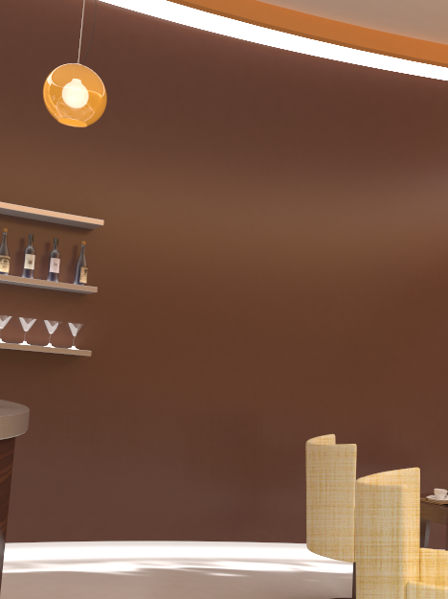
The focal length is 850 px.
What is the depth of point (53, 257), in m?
5.546
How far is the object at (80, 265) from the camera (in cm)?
567.7
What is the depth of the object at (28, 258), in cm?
549.5
